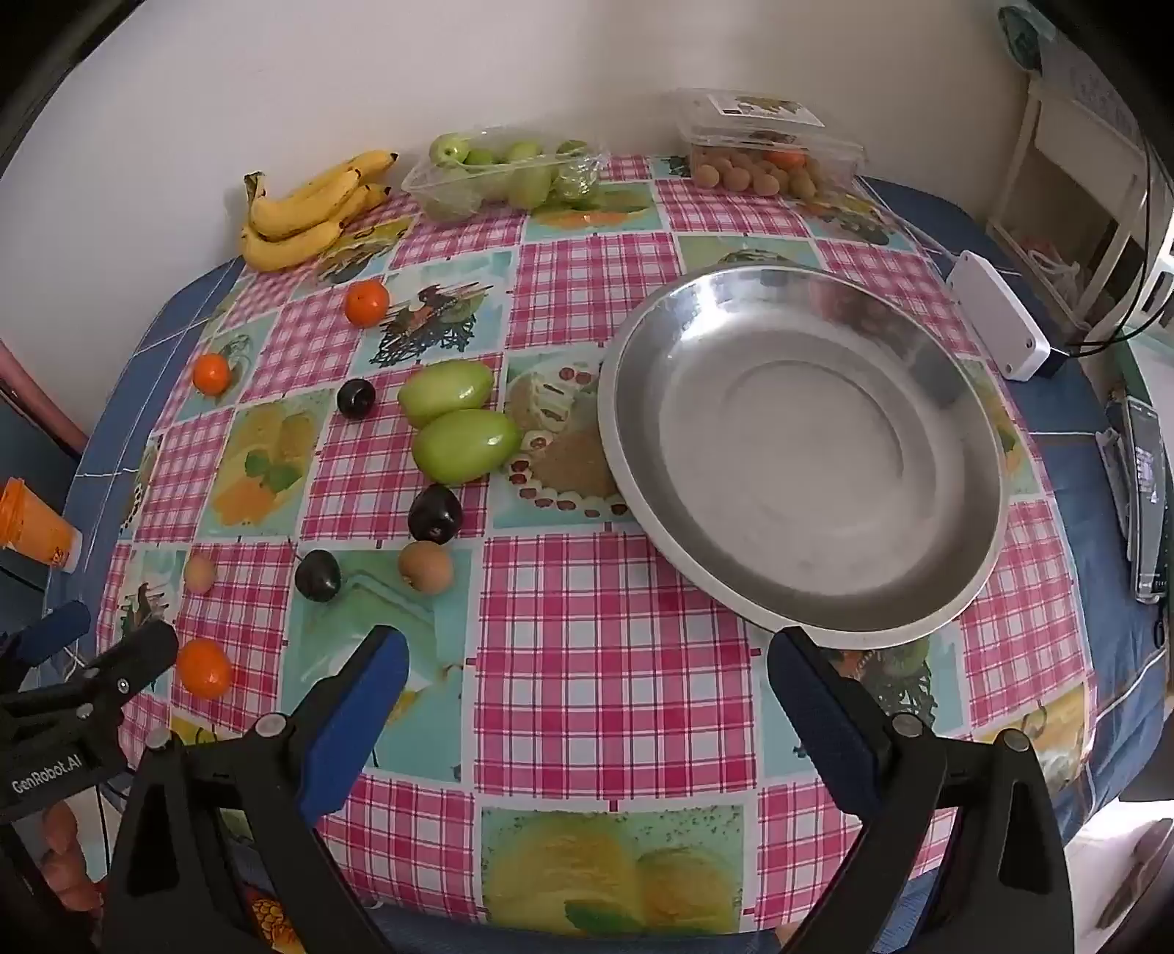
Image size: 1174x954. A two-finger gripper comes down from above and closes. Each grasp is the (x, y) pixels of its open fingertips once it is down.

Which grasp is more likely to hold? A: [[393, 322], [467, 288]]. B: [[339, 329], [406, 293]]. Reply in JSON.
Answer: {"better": "B", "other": "misses"}

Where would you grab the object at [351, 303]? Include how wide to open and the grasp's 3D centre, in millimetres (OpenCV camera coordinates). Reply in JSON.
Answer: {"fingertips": [[340, 330], [405, 294]], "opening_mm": 60, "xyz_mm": [-167, -151, 303]}

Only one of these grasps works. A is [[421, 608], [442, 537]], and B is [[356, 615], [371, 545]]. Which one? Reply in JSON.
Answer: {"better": "A", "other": "misses"}

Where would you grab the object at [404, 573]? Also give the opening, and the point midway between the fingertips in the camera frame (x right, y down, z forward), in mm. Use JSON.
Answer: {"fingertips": [[406, 609], [456, 533]], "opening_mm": 46, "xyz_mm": [-75, 33, 210]}

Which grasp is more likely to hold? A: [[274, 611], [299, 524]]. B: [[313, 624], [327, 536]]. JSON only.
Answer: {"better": "B", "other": "misses"}

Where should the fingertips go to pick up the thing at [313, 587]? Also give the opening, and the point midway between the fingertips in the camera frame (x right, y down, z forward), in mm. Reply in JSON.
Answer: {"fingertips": [[309, 620], [342, 539]], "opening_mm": 50, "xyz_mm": [-142, 41, 215]}

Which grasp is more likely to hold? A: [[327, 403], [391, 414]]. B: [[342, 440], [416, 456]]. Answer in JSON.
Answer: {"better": "A", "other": "misses"}

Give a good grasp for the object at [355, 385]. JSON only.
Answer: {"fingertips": [[333, 428], [387, 379]]}

